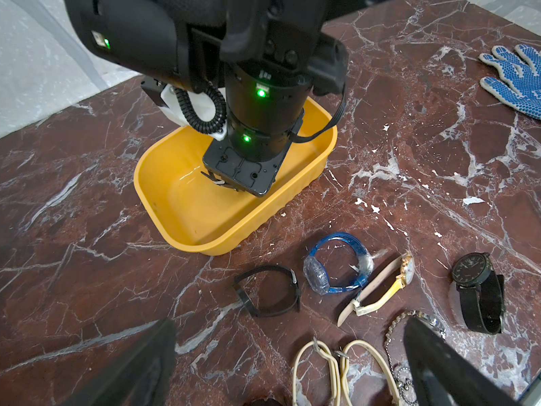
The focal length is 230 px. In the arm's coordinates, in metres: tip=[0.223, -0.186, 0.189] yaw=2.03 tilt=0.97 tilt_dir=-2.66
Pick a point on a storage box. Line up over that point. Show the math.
Storage box: at (211, 248)
Spot straight below the gripper: (296, 333)
Error right in the picture ≈ -0.086 m
Error up in the picture ≈ 0.073 m
Picture right, in the arm's axes = (cos(yaw), sin(yaw)) = (cos(2.03), sin(2.03)) = (-0.443, 0.896)
Picture up, in the arm's axes = (-sin(yaw), cos(yaw)) = (-0.896, -0.443)
Move = error right * picture right + error up * picture up = -0.086 * (-0.443, 0.896) + 0.073 * (-0.896, -0.443) = (-0.027, -0.109) m
Goal = tip + move = (0.223, -0.186) + (-0.027, -0.109) = (0.196, -0.295) m
Distance to move = sqrt((-0.027)^2 + (-0.109)^2) = 0.112 m
Lined up before the move (within 0.02 m)? 0.112 >= 0.02, so no
